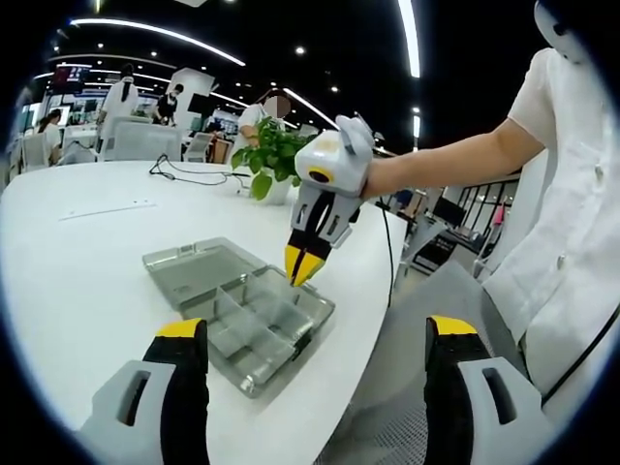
Please verify whether the lens is less than 15 centimetres from the spot at pixel <307, 339>. Return a boolean.
False

Please verify whether the lens is less than 120 centimetres from the spot at pixel <485, 241>. Return a boolean.
False

Please verify whether the lens is less than 33 centimetres from the spot at pixel <225, 318>. Return a boolean.
True

